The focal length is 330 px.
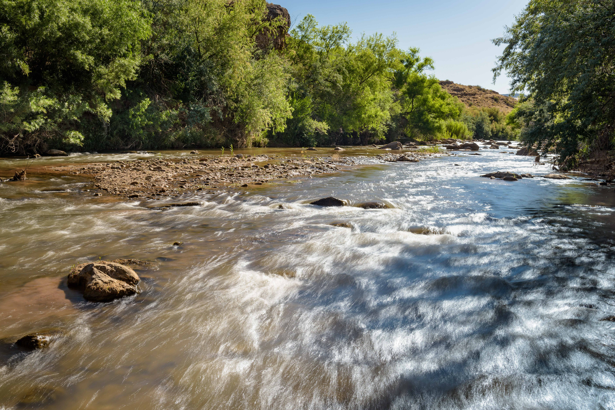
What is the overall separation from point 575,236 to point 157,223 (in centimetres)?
801

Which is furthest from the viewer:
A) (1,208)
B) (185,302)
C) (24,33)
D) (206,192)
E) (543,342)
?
(24,33)

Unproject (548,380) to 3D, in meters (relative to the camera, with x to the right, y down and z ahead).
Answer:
(1.90, 1.39, 2.61)

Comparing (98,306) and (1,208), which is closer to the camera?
(98,306)

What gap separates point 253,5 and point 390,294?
29914 millimetres

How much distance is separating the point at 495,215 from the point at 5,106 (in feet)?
56.0

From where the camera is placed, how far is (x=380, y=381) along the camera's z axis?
8.55ft

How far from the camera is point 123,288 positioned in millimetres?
3666

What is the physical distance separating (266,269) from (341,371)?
6.93 feet

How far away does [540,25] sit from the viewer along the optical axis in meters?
13.1

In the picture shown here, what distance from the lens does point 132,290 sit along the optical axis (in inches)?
147

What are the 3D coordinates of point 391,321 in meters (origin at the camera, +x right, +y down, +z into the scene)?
(0.89, 1.23, 3.49)

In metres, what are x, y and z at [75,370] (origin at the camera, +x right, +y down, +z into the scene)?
(-1.80, 1.28, 2.56)

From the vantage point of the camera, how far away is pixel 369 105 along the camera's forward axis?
35375 millimetres

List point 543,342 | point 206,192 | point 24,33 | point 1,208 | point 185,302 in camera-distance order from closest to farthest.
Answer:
point 543,342
point 185,302
point 1,208
point 206,192
point 24,33

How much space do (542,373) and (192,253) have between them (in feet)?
14.3

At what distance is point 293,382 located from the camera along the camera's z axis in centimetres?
259

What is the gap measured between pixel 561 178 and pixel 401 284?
13.6 meters

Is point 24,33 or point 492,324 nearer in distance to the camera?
point 492,324

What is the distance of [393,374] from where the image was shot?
8.82ft

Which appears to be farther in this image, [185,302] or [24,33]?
[24,33]

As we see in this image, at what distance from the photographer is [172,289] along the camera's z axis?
154 inches

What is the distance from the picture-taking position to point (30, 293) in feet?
11.8
